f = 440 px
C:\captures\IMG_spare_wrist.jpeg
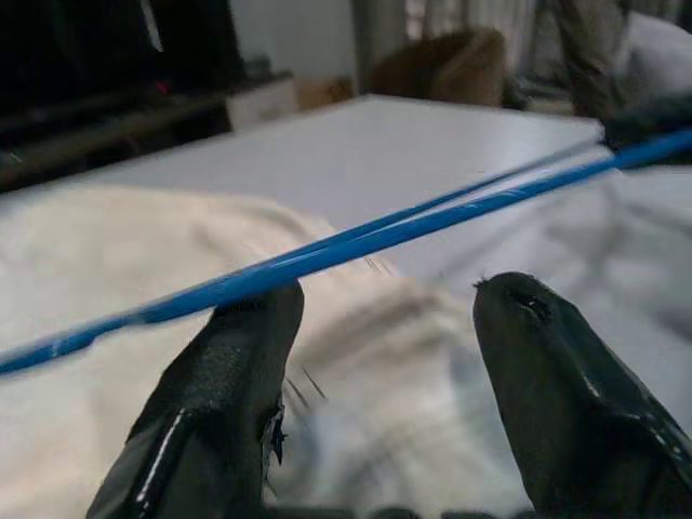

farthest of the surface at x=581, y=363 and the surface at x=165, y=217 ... surface at x=165, y=217
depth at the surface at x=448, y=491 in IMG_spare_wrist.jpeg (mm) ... 137
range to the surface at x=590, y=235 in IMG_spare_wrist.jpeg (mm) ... 307
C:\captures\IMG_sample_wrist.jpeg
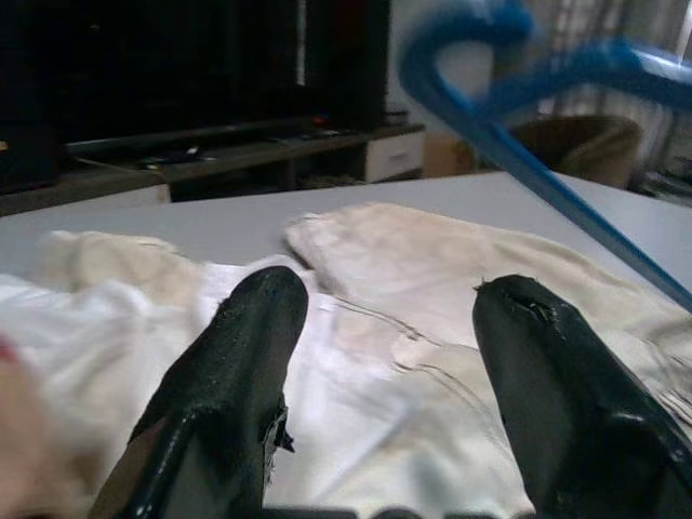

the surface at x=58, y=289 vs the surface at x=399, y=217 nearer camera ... surface at x=58, y=289
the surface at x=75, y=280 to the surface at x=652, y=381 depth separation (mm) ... 50
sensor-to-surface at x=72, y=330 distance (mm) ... 283
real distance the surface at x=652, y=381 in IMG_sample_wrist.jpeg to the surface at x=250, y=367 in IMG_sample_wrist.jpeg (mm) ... 335
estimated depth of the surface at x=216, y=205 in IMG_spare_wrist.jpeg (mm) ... 383
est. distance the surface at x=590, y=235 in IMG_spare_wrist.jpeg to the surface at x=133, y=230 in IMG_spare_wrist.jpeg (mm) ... 347
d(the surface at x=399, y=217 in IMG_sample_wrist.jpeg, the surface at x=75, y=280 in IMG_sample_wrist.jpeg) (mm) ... 379
